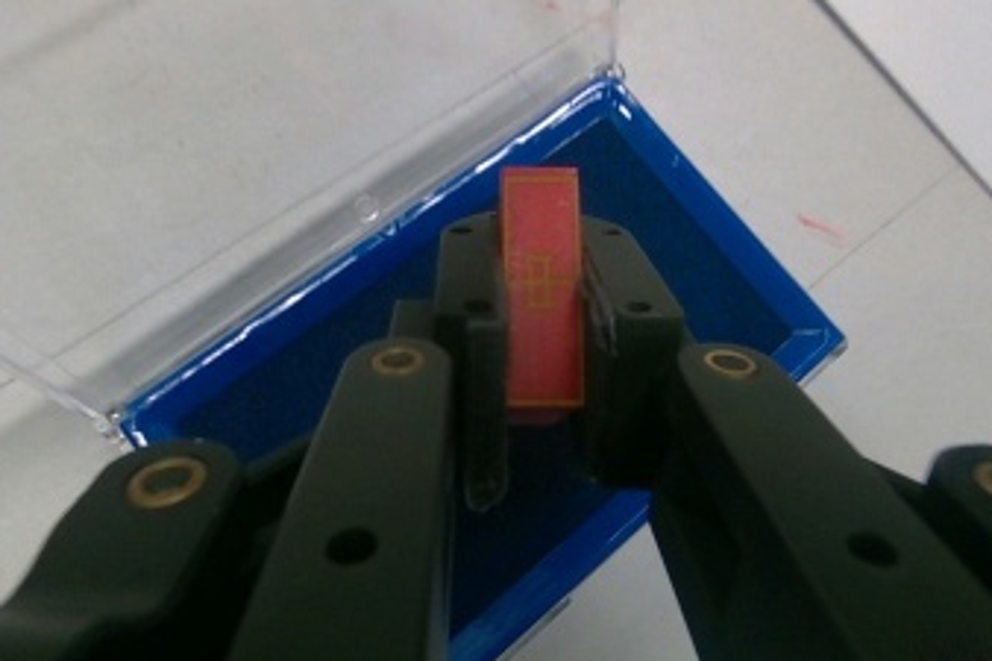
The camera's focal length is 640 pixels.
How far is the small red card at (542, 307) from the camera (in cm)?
10.3
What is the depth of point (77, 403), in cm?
13.8
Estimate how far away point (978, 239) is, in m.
0.17
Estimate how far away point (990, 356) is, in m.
0.16
